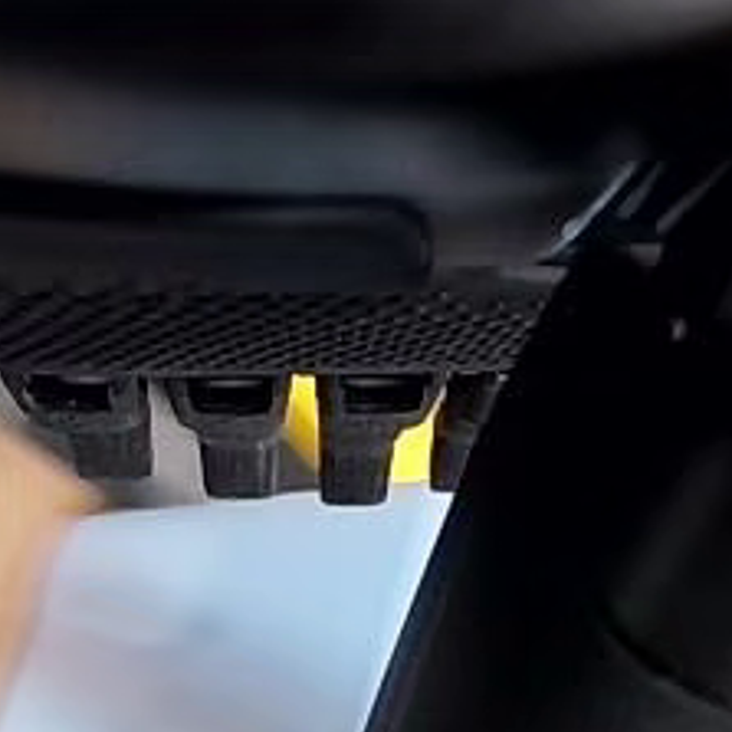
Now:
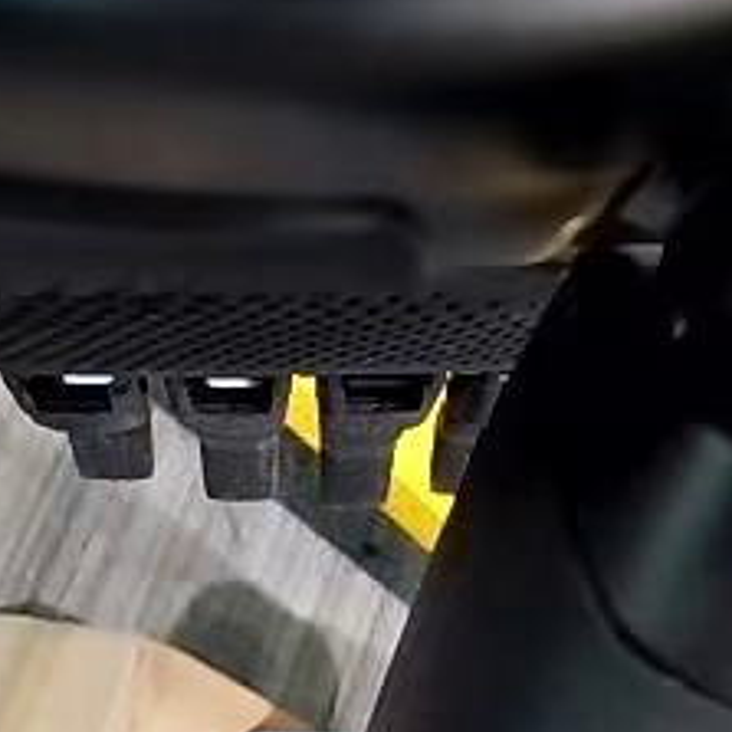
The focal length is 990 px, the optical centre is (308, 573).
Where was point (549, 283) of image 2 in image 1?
on the gripper
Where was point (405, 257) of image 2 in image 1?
on the gripper
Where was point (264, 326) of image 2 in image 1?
on the gripper
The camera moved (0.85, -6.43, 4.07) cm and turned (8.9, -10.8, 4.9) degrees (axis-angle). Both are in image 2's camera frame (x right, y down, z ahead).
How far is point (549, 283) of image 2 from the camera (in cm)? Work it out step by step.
In image 1: it moves with the camera, so can't triangulate
Depth by eye ≈ 8.4 cm
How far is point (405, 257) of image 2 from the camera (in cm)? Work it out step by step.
In image 1: it moves with the camera, so can't triangulate
Depth by eye ≈ 6.8 cm
